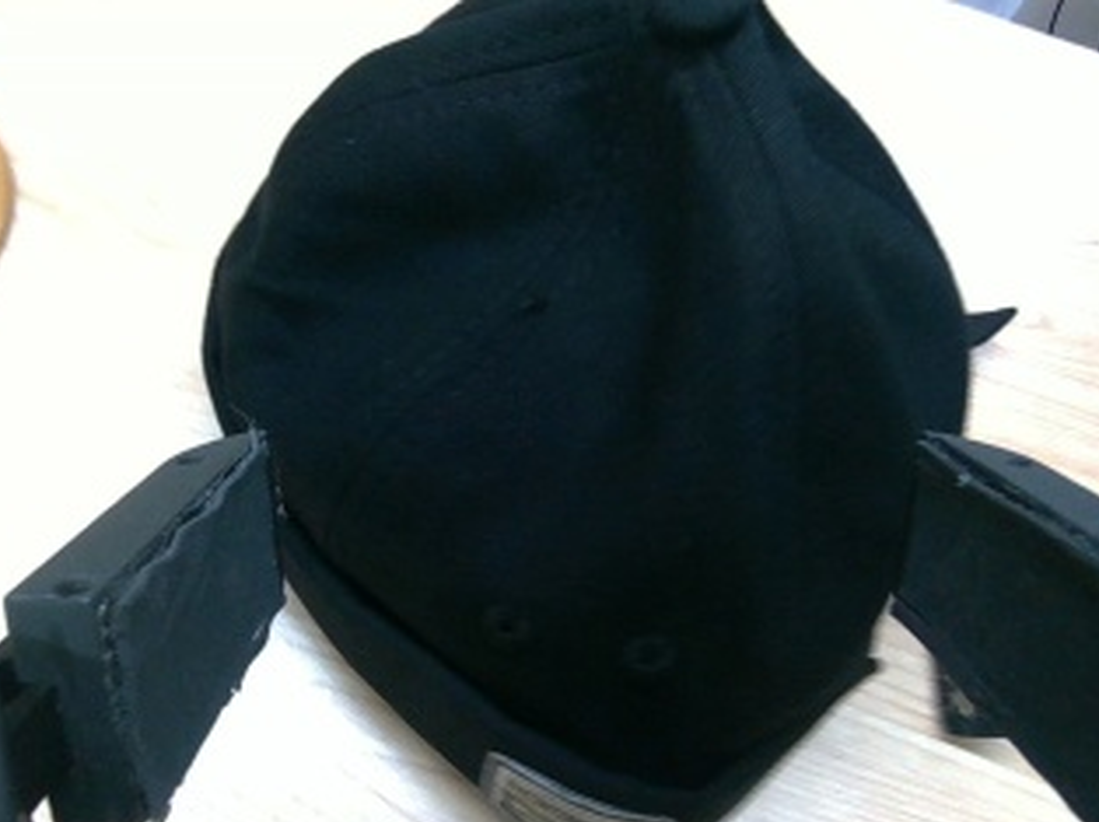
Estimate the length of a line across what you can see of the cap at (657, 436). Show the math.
Physical span: about 14.3 cm
Edge pixels: (320, 99), (867, 646)
Apparent span = sqrt((867 - 320)^2 + (646 - 99)^2) = 774 px
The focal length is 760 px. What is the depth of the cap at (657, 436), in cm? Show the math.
Depth = focal length * physical span / apparent span = 760 * 14.3 / 774 = 14.0 cm
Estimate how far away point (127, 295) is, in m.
0.21
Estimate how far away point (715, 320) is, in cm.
11.7
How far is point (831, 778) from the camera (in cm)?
17.3
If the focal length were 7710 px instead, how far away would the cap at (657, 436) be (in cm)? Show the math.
Depth = focal length * physical span / apparent span = 7710 * 14.3 / 774 = 142.4 cm
